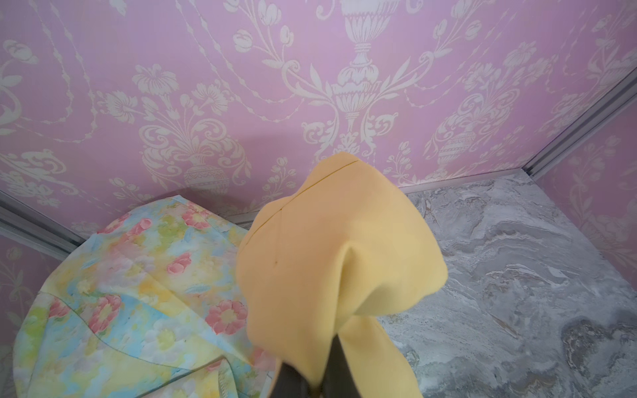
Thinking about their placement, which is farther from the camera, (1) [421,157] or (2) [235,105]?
(1) [421,157]

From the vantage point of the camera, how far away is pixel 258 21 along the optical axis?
0.262m

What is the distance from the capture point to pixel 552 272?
0.479m

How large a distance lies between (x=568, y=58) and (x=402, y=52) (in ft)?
1.083

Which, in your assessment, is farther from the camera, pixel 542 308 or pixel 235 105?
pixel 542 308

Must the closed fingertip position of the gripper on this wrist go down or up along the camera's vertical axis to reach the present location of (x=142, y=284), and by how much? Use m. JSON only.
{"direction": "down", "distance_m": 0.060}

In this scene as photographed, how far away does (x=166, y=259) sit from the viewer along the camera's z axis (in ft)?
1.067

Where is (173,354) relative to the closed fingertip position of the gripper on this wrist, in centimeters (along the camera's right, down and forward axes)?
(-18.1, 13.7, 18.9)

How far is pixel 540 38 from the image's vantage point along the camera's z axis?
1.163ft

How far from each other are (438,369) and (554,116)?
58.0 cm

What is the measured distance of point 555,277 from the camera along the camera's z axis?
47.3 centimetres

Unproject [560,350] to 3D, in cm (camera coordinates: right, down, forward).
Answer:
(43.8, 26.1, 40.1)

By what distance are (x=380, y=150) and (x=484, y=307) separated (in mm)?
354

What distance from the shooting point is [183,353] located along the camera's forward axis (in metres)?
0.286

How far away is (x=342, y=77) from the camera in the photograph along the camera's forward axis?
33.6cm

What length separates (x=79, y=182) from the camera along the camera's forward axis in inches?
15.17

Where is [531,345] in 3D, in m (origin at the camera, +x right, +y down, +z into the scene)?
(0.391, 0.253, 0.404)

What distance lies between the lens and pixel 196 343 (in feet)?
0.959

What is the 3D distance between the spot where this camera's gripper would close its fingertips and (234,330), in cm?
25.9

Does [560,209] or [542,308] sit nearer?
[542,308]

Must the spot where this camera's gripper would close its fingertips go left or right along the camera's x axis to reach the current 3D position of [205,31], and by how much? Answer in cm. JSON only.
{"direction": "left", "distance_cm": 12.8}

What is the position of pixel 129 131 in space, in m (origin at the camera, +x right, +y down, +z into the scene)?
(-0.279, -0.089, 0.334)

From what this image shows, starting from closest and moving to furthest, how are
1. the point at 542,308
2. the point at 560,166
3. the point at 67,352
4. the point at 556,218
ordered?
the point at 67,352, the point at 542,308, the point at 556,218, the point at 560,166

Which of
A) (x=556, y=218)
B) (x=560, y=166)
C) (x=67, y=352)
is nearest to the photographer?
(x=67, y=352)

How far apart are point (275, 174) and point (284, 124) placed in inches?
4.69

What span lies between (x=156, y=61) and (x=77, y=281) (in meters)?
0.299

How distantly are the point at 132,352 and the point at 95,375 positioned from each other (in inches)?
1.75
